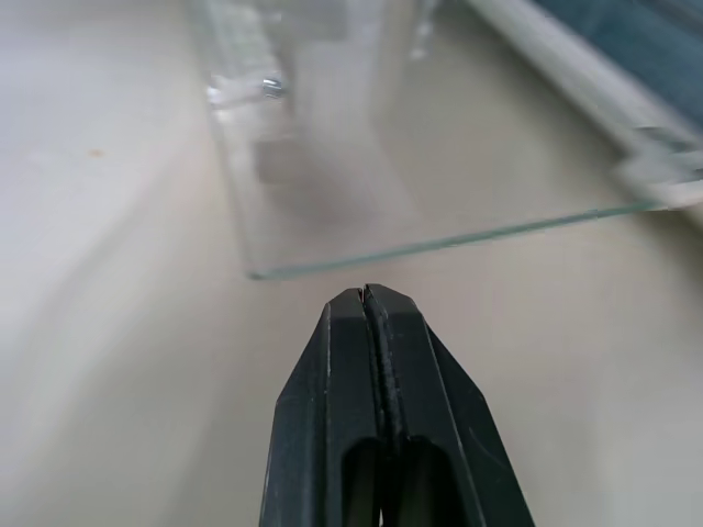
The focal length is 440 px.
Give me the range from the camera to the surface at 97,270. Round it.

13 cm

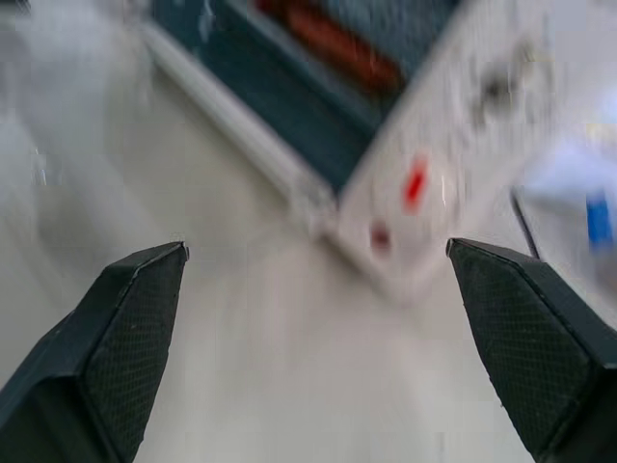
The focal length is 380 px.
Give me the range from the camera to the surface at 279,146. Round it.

23 cm

